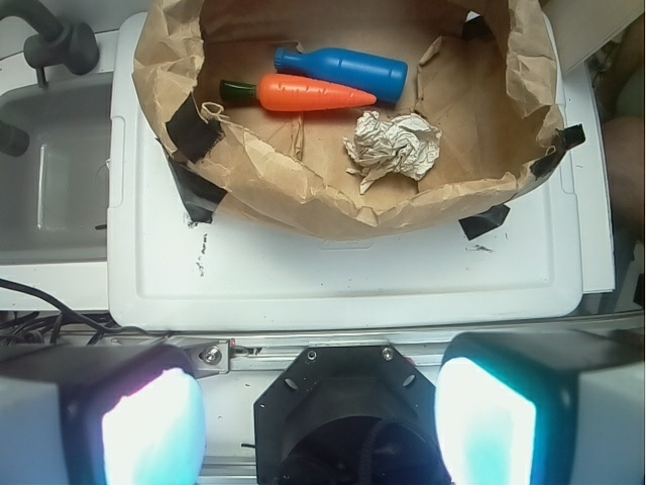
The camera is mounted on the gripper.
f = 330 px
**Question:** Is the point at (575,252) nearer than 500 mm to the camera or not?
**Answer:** yes

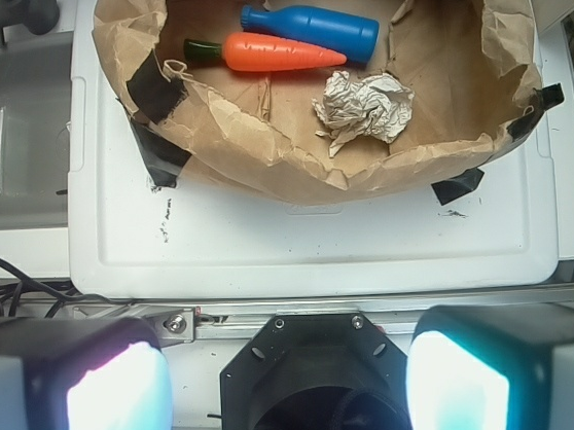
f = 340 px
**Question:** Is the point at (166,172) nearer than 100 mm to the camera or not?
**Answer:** no

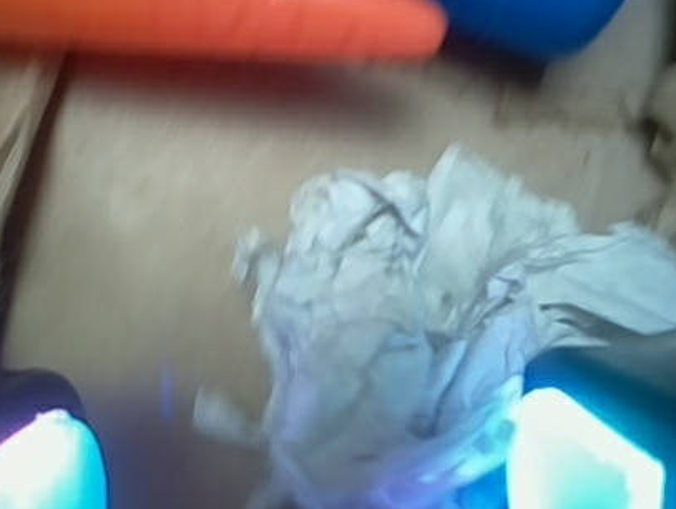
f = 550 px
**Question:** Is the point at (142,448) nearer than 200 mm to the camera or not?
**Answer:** yes

